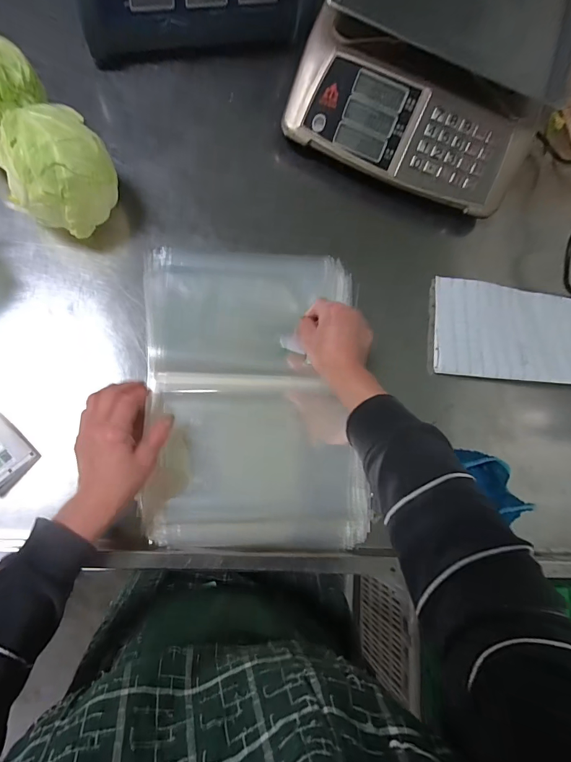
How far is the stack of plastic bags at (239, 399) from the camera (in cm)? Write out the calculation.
Endpoints: (254, 253), (254, 548)
Actual span ≈ 38.1 cm
Apparent span = 548 - 253 = 295 px
Focal length ≈ 370 px
Distance from the camera = focal length · actual span / apparent span = 370 · 38.1 / 295 = 47.8 cm
